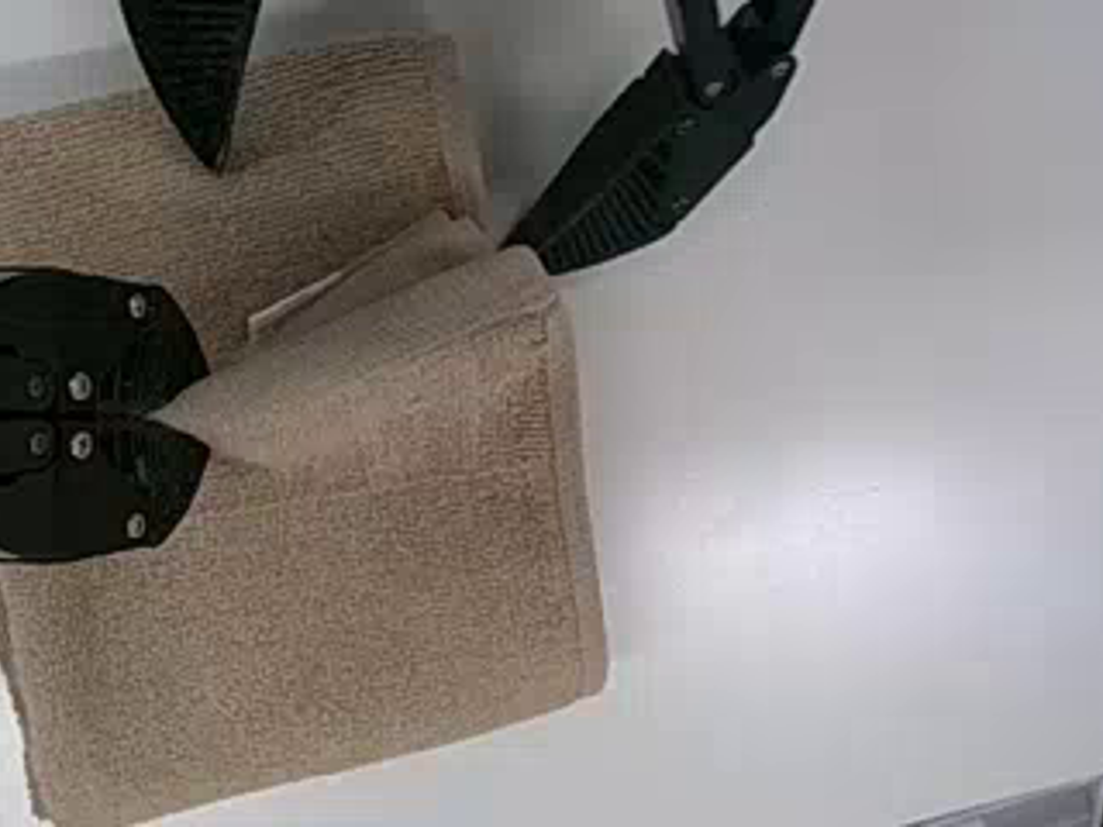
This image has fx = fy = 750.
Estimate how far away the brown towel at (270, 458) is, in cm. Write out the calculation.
Actual size ≈ 20.1 cm
Opposite edges: (188, 153), (354, 765)
Apparent size = √((354 - 188)² + (765 - 153)²) = 634 px
Depth = focal length · actual size / apparent size = 750 · 20.1 / 634 = 23.8 cm
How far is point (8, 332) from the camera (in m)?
0.145
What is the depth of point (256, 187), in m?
0.223
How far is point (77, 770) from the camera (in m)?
0.229
